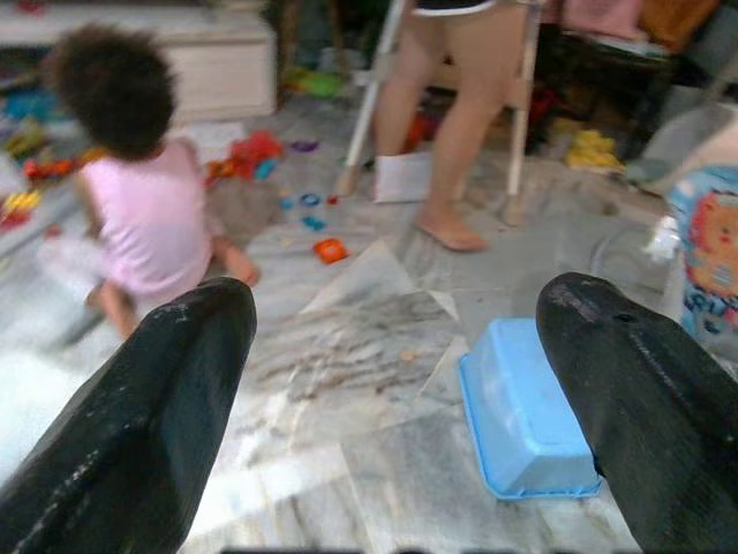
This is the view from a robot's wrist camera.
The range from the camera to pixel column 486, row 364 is 89.6 cm.
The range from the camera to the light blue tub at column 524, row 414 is 78.9 cm.
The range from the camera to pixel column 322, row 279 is 113.5 cm.
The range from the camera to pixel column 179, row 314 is 7.7 cm.
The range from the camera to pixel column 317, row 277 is 113.5 cm.
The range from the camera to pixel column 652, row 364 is 6.7 cm.
